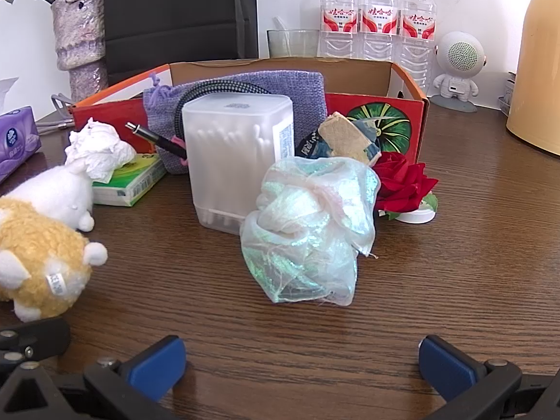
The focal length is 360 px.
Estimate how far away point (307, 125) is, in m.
0.228
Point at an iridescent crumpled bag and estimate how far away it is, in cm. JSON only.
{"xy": [310, 231], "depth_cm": 15.8}
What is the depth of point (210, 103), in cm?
19.7
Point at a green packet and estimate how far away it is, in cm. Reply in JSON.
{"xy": [129, 183], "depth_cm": 25.4}
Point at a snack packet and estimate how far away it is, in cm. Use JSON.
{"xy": [341, 140], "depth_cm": 21.5}
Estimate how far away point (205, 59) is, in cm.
48.7
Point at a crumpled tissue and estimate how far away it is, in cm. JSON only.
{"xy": [100, 149], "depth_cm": 24.1}
